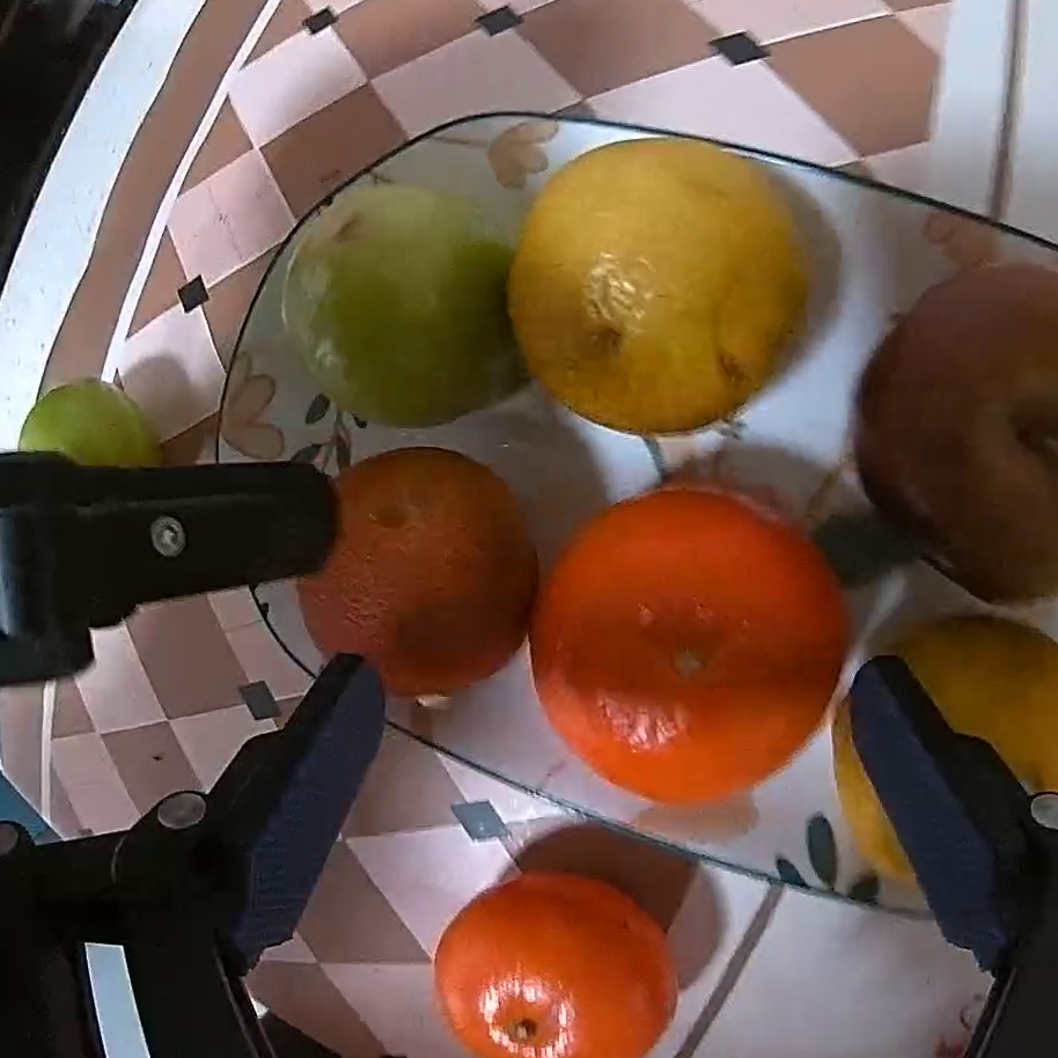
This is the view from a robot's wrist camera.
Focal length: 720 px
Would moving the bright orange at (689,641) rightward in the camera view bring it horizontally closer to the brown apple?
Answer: yes
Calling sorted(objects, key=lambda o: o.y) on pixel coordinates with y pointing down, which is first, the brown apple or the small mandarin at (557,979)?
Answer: the brown apple
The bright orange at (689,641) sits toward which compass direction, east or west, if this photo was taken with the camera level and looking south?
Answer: west
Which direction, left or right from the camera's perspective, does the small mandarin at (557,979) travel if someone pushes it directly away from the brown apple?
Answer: left
